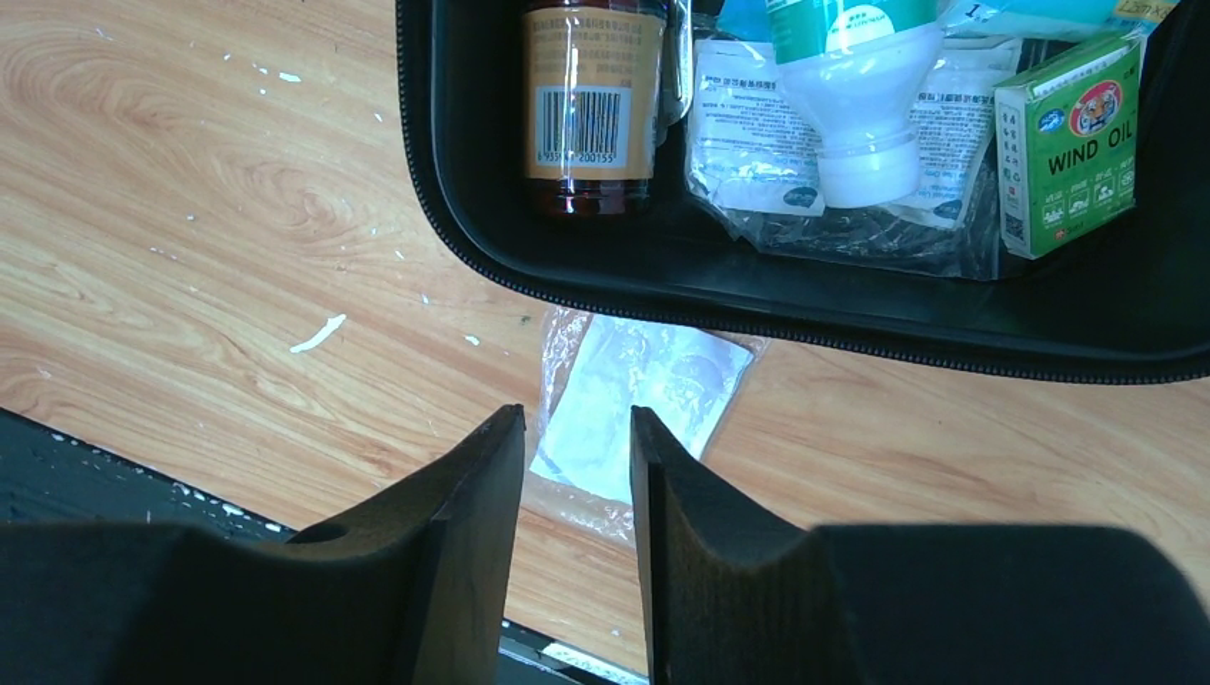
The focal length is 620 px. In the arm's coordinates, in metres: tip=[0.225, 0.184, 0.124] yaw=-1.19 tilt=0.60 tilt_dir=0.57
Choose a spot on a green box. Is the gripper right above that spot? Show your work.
Green box: at (1069, 100)
Where the gripper would land: (617, 318)
Offset right in the image ~ 0.130 m
Offset up in the image ~ 0.077 m
Image right, in the arm's axes = (cos(yaw), sin(yaw)) = (cos(-1.19), sin(-1.19)) = (0.372, -0.928)
Image up, in the arm's axes = (-sin(yaw), cos(yaw)) = (0.928, 0.372)
Move = offset right * image right + offset up * image up = 0.130 * (0.372, -0.928) + 0.077 * (0.928, 0.372) = (0.120, -0.092) m
New position = tip + move = (0.225, 0.184) + (0.120, -0.092) = (0.345, 0.092) m
Length of the move = sqrt(0.120**2 + (-0.092)**2) = 0.151 m
Lined up (within 0.02 m)? 0.151 >= 0.02, so no
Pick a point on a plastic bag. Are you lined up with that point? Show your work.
Plastic bag: at (619, 363)
Where the gripper would land: (617, 318)
Offset right in the image ~ 0.002 m
Offset up in the image ~ -0.020 m
Image right, in the arm's axes = (cos(yaw), sin(yaw)) = (cos(-1.19), sin(-1.19)) = (0.372, -0.928)
Image up, in the arm's axes = (-sin(yaw), cos(yaw)) = (0.928, 0.372)
Move = offset right * image right + offset up * image up = 0.002 * (0.372, -0.928) + (-0.020) * (0.928, 0.372) = (-0.018, -0.009) m
New position = tip + move = (0.225, 0.184) + (-0.018, -0.009) = (0.207, 0.175) m
Length of the move = sqrt((-0.018)**2 + (-0.009)**2) = 0.02012 m
Lined up (within 0.02 m)? 0.02012 >= 0.02, so no
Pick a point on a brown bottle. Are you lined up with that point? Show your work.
Brown bottle: at (594, 39)
Where the gripper would land: (617, 318)
Offset right in the image ~ -0.002 m
Offset up in the image ~ 0.094 m
Image right, in the arm's axes = (cos(yaw), sin(yaw)) = (cos(-1.19), sin(-1.19)) = (0.372, -0.928)
Image up, in the arm's axes = (-sin(yaw), cos(yaw)) = (0.928, 0.372)
Move = offset right * image right + offset up * image up = -0.002 * (0.372, -0.928) + 0.094 * (0.928, 0.372) = (0.086, 0.037) m
New position = tip + move = (0.225, 0.184) + (0.086, 0.037) = (0.311, 0.221) m
Length of the move = sqrt(0.086**2 + 0.037**2) = 0.094 m
Lined up (within 0.02 m)? 0.094 >= 0.02, so no
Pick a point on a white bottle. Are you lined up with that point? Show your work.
White bottle: at (859, 50)
Where the gripper would land: (617, 318)
Offset right in the image ~ 0.069 m
Offset up in the image ~ 0.088 m
Image right, in the arm's axes = (cos(yaw), sin(yaw)) = (cos(-1.19), sin(-1.19)) = (0.372, -0.928)
Image up, in the arm's axes = (-sin(yaw), cos(yaw)) = (0.928, 0.372)
Move = offset right * image right + offset up * image up = 0.069 * (0.372, -0.928) + 0.088 * (0.928, 0.372) = (0.107, -0.031) m
New position = tip + move = (0.225, 0.184) + (0.107, -0.031) = (0.332, 0.153) m
Length of the move = sqrt(0.107**2 + (-0.031)**2) = 0.111 m
Lined up (within 0.02 m)? 0.111 >= 0.02, so no
